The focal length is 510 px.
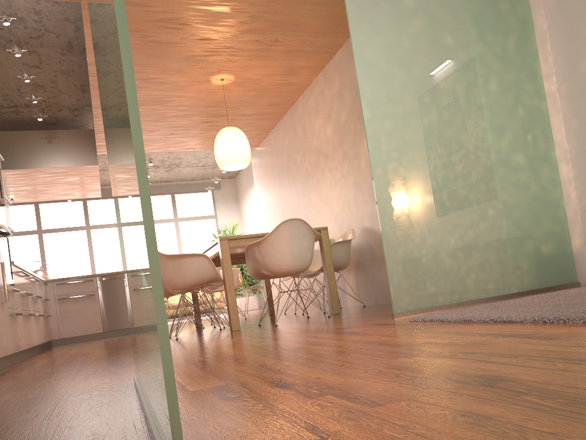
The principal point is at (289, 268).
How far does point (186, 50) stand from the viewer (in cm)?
504

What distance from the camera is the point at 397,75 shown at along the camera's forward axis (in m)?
3.37

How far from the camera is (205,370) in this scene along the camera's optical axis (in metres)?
1.96

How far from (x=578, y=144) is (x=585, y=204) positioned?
451mm

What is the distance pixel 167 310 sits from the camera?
34.1 feet

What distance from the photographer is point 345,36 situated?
17.2 feet

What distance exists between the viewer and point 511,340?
1.62m

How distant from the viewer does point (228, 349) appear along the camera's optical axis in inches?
106

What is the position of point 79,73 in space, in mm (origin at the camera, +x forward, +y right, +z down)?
(6414, -2659, -2487)

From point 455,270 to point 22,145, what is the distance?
6735 millimetres

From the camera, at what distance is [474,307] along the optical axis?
285 cm

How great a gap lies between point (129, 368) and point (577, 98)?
363cm

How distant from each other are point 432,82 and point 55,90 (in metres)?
5.41

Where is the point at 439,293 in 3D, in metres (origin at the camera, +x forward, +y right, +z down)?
(3.31, 0.98, 0.16)

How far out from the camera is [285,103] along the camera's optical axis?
6.84 m

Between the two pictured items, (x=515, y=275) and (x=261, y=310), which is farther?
(x=261, y=310)

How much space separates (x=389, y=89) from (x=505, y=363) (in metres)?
2.52

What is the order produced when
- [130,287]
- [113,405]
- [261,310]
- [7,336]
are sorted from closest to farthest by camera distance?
[130,287] → [113,405] → [7,336] → [261,310]

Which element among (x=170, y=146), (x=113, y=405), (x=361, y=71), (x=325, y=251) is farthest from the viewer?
(x=170, y=146)

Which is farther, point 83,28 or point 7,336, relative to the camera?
point 83,28

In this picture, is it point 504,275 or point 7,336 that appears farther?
point 7,336

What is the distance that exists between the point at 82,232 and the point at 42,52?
21.2ft

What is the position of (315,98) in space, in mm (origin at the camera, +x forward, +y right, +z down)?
(6242, 319, -2102)
